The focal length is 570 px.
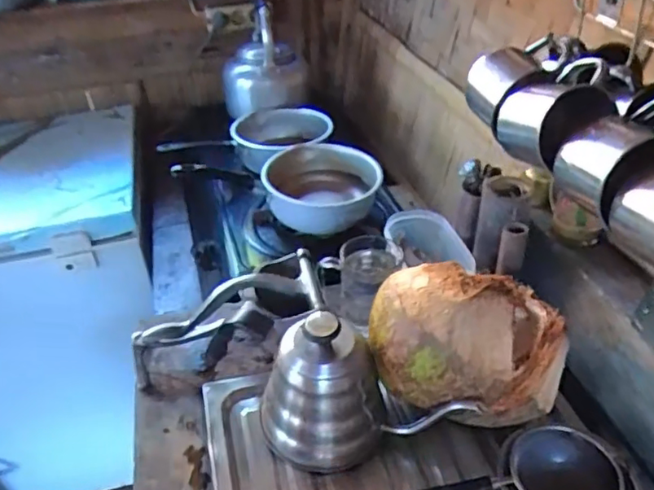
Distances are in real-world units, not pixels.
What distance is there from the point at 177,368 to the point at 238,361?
0.077 m

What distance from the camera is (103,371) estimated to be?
1177mm

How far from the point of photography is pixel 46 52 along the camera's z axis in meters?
1.424

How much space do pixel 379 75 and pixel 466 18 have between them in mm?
378

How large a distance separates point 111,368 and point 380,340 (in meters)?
0.798

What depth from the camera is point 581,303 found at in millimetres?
677

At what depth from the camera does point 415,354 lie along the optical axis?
548mm

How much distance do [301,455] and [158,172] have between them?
83.8 cm

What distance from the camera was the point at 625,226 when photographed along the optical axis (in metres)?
0.394

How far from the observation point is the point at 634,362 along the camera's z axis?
60.4 cm

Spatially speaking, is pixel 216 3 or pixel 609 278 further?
pixel 216 3

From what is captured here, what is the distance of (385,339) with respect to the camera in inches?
22.33

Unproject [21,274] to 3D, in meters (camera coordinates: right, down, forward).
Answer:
(-0.583, 0.057, 1.070)

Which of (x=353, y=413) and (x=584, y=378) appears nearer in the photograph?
(x=353, y=413)

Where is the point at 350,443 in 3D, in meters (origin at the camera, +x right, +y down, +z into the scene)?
(0.024, 0.204, 0.586)

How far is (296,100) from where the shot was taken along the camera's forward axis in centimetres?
128.2

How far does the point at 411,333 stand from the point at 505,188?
0.280 metres

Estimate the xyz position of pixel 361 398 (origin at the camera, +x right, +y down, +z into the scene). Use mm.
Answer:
(35, 157, 583)

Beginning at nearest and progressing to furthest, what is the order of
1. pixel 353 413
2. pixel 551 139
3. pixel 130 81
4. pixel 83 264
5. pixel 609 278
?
pixel 551 139 < pixel 353 413 < pixel 609 278 < pixel 83 264 < pixel 130 81

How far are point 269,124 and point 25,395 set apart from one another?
76.6 cm

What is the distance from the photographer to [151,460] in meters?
0.614

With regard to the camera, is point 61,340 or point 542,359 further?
point 61,340

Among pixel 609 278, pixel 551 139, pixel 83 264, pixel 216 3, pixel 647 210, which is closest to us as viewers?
pixel 647 210
